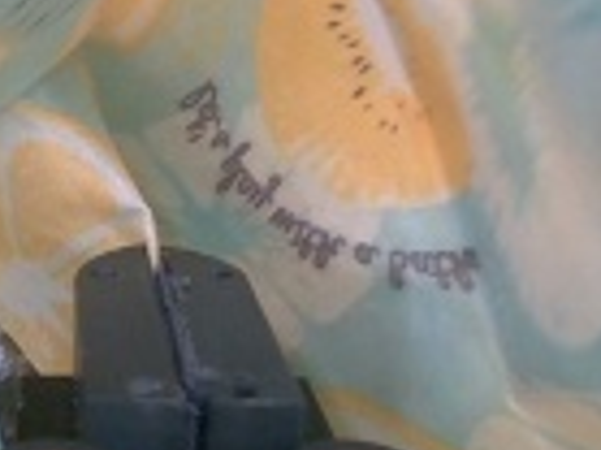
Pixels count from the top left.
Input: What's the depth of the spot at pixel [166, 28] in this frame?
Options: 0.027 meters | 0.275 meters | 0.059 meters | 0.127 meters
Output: 0.127 meters
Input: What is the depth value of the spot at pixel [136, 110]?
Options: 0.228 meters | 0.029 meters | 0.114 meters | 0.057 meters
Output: 0.114 meters
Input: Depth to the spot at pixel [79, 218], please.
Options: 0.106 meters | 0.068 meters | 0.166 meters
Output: 0.106 meters
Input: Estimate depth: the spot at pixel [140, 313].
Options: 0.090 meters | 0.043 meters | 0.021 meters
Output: 0.090 meters
